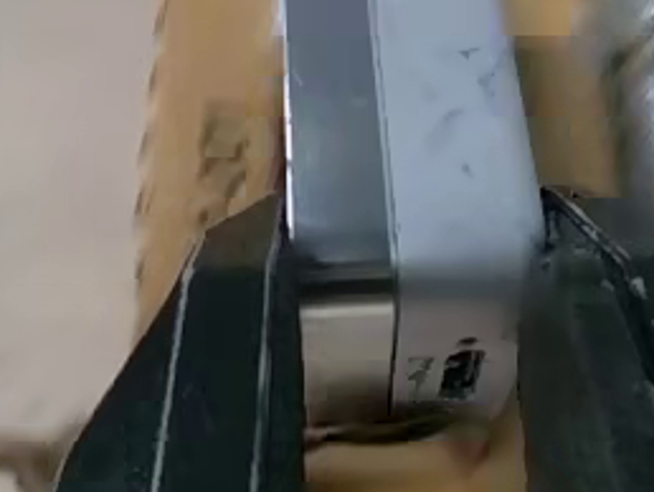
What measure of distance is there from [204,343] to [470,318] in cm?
2.9

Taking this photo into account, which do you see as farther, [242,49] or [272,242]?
[242,49]

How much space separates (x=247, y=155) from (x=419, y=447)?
4.5 cm

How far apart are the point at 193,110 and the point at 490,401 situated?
0.185ft

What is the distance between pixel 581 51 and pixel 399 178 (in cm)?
5.6

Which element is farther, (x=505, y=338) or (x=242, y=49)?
(x=242, y=49)

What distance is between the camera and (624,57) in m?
0.127

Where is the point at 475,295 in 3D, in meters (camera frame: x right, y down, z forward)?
(0.013, 0.004, 0.088)

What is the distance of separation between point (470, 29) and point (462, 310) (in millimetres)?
28

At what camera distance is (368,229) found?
0.088 m

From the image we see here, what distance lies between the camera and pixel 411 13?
9.8cm

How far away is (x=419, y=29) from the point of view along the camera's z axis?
0.097 meters

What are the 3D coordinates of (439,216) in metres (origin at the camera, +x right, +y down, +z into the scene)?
(0.010, -0.003, 0.088)

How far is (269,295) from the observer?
0.077 metres

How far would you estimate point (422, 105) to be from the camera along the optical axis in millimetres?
93

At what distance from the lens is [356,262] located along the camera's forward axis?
3.44 inches

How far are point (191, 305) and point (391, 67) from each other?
33mm

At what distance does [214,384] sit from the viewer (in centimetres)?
6.9

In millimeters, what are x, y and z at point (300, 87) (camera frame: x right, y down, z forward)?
(-3, -15, 96)

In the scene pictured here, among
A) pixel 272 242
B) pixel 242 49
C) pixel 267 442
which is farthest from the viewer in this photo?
pixel 242 49

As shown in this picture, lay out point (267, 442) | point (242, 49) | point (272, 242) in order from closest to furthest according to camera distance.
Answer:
1. point (267, 442)
2. point (272, 242)
3. point (242, 49)

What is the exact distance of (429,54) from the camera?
0.096 metres
